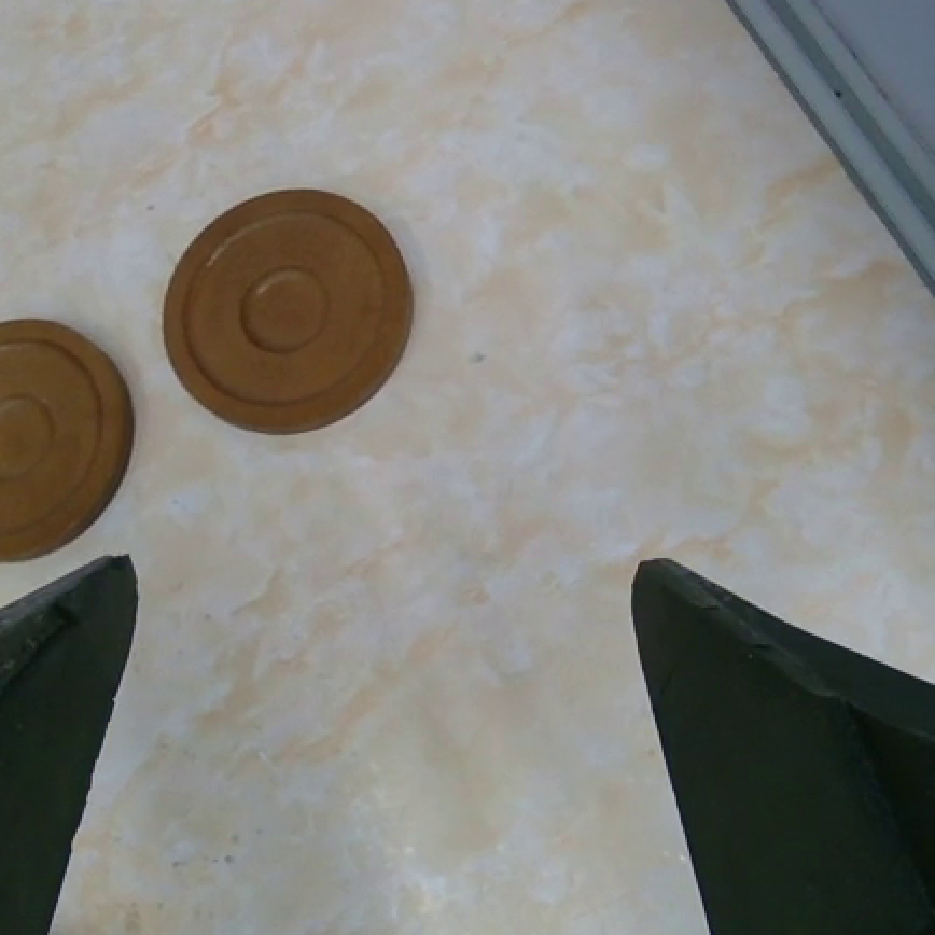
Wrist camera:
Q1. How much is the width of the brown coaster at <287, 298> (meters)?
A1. I'd estimate 0.107 meters.

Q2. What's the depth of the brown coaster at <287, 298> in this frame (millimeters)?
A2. About 363 millimeters.

